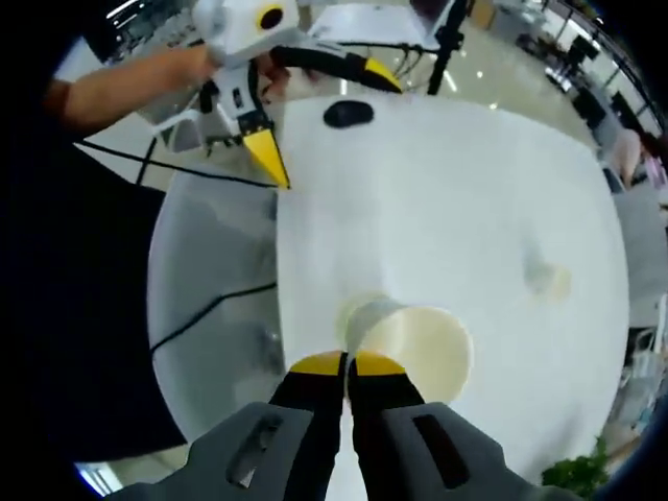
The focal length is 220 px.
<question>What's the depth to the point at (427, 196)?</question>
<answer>Roughly 347 millimeters.</answer>
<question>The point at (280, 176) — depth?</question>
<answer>143 millimeters.</answer>
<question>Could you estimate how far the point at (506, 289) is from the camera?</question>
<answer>Somewhere near 309 millimeters.</answer>
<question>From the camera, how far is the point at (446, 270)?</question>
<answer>321 millimeters.</answer>
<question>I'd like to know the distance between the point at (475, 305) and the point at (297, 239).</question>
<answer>It comes to 305 millimeters.</answer>
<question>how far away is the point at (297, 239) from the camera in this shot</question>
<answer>About 339 millimeters from the camera.</answer>
